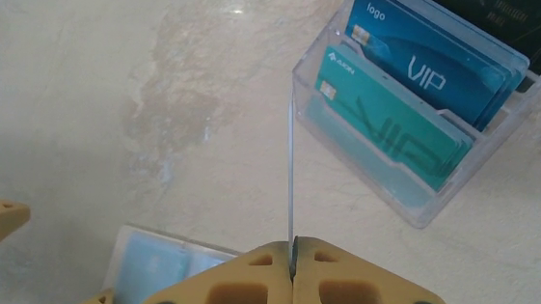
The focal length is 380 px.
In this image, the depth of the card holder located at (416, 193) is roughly 0.198 meters.
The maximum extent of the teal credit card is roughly 0.089 meters.
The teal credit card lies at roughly 0.190 meters from the camera.
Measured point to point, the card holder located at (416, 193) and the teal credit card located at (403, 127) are 0.037 meters apart.
